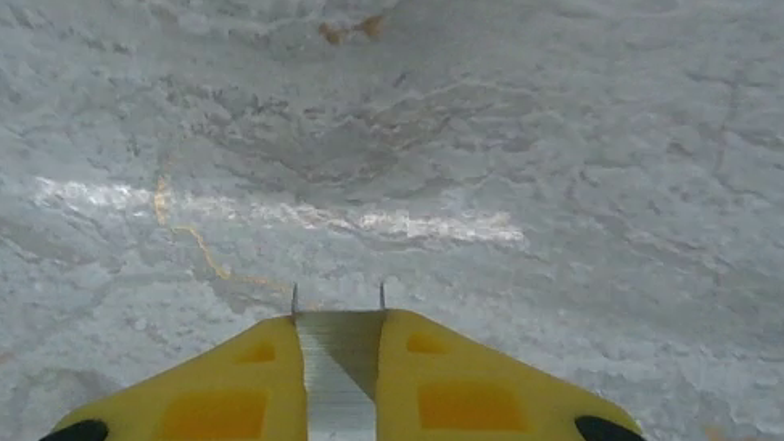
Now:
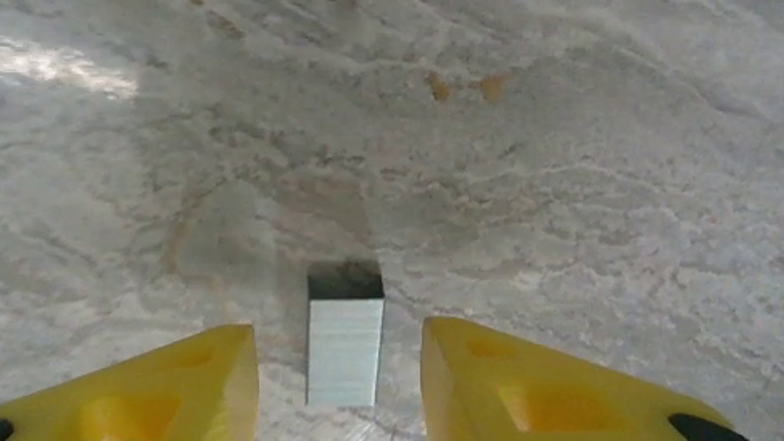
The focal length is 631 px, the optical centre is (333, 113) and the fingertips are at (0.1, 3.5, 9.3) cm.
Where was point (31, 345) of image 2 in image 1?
[63, 309]
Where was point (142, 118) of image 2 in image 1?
[118, 94]
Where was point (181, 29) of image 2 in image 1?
[133, 21]
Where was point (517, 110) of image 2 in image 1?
[397, 43]
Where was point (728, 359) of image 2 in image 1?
[667, 255]
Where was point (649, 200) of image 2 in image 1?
[533, 105]
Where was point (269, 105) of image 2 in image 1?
[207, 69]
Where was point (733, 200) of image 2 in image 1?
[607, 95]
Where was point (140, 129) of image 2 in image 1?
[118, 104]
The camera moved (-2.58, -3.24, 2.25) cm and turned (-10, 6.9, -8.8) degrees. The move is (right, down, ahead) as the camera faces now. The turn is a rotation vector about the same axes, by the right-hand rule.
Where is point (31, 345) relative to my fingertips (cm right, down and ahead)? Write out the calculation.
In image 1: (63, 309)
Lens distortion: small
Corrected for the turn = (63, 309) rotated by (10, -6.9, 8.8) degrees = (-41, 152)
Parallax in y = 152 - 345 = -193 px
Pixels from centre = 152 - 113 = 39 px
Depth = (focal length * move down - pixels from centre * move ahead) / parallax = (631 * (-3.24) - 39 * 2.25) / (-193) = (-2044.44 - 87.75) / (-193) = -2132.19 / (-193) = 11.0 cm
Right of the camera = (x - centre x) * depth / focal length = (31 - 333) * 11.0 / 631 = -5.3 cm
Down from the camera = (y - centre y) * depth / focal length = (345 - 113) * 11.0 / 631 = 4.0 cm
Offset = (right, down, depth) - fingertips = (-5.3, 4.0, 11.0) - (0.1, 3.5, 9.3) = (-5.4, 0.5, 1.7) cm
Would closing now pinch that exact spot? no
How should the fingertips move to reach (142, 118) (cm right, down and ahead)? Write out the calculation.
In image 1: (118, 94)
Lens distortion: small
Corrected for the turn = (118, 94) rotated by (10, -6.9, 8.8) degrees = (37, -63)
Parallax in y = -63 - 118 = -181 px
Pixels from centre = -63 - 113 = -176 px
Depth = (focal length * move down - pixels from centre * move ahead) / parallax = (631 * (-3.24) - (-176) * 2.25) / (-181) = (-2044.44 - (-396)) / (-181) = -1648.44 / (-181) = 9.1 cm
Right of the camera = (x - centre x) * depth / focal length = (142 - 333) * 9.1 / 631 = -2.8 cm
Down from the camera = (y - centre y) * depth / focal length = (118 - 113) * 9.1 / 631 = 0.1 cm
Offset = (right, down, depth) - fingertips = (-2.8, 0.1, 9.1) - (0.1, 3.5, 9.3) = (-2.9, -3.4, -0.2) cm
Would closing now pinch that exact spot? no
